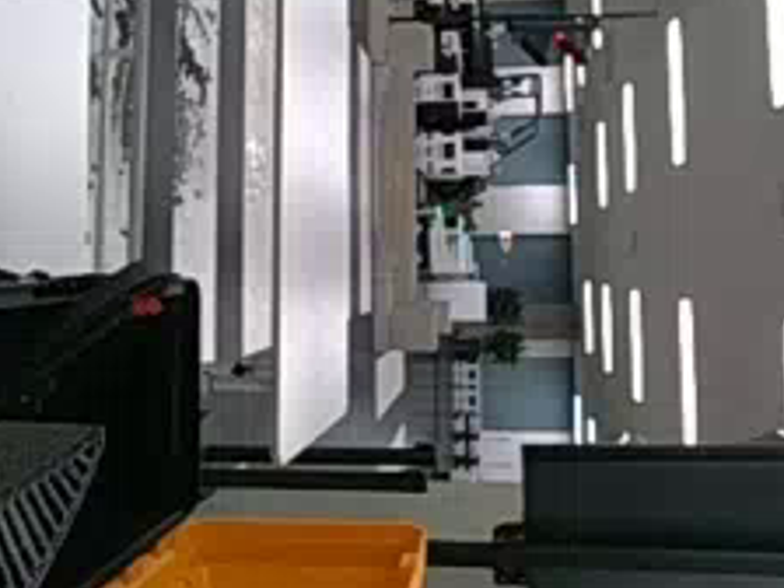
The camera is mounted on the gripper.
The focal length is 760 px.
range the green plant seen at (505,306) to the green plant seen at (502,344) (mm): 669
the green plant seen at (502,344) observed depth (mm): 11474
